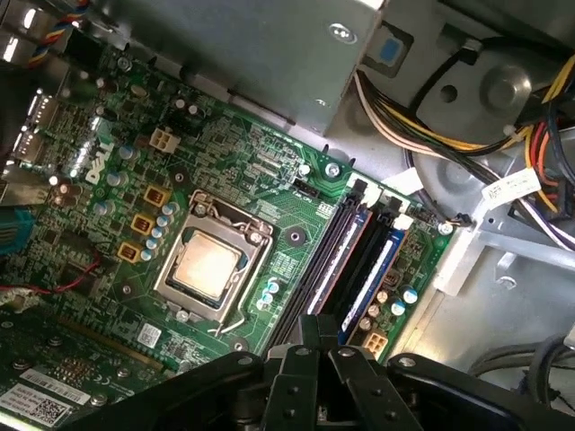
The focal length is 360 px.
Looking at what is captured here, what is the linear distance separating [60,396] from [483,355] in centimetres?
23.9

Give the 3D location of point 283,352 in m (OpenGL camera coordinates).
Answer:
(-0.002, -0.047, -0.125)

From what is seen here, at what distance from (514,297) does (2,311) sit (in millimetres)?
304

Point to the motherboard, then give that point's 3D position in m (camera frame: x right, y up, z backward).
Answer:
(117, 179), at (-0.096, 0.022, -0.198)

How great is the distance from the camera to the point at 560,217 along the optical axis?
18.2 centimetres

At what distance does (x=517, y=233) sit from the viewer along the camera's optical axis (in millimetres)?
204

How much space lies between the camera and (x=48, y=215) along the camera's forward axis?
0.690 ft

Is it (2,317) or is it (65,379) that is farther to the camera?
(2,317)

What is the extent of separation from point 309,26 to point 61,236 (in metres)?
0.200

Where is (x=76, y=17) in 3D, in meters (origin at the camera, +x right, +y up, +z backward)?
(-0.098, 0.094, -0.163)

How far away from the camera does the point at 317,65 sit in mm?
98

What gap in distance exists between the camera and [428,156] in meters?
0.209

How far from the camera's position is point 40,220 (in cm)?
21.1

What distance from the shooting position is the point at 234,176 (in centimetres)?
20.4

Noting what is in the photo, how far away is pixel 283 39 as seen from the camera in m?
0.092

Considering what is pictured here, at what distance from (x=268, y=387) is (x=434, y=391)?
1.87 inches

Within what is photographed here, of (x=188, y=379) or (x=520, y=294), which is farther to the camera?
(x=520, y=294)

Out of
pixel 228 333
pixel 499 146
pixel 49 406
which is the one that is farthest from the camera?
pixel 228 333
